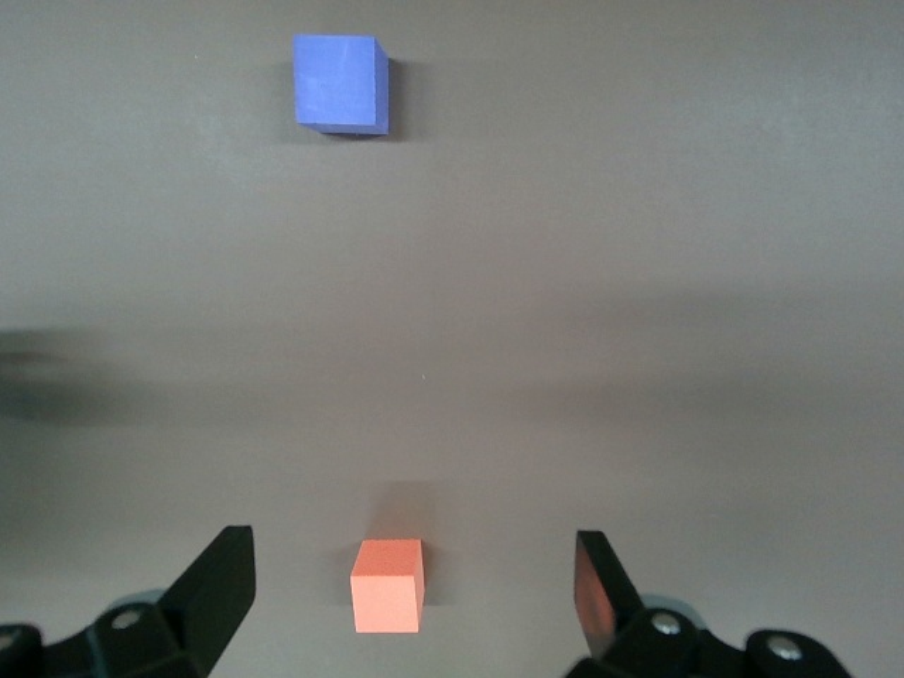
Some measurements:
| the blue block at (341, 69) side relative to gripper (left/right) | left |
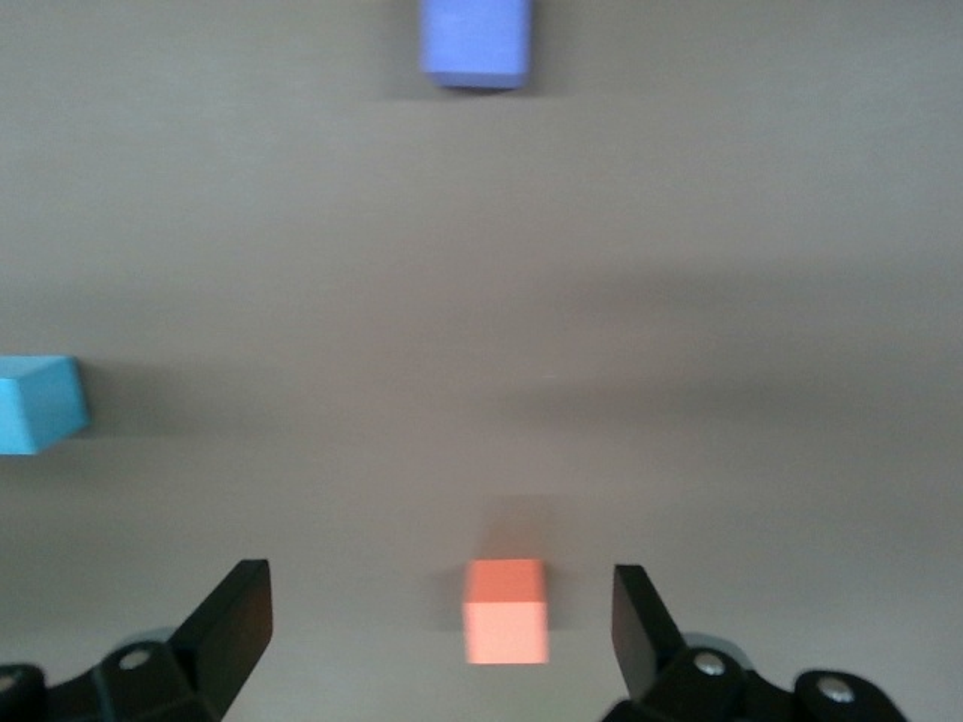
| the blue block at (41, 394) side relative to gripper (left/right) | left |
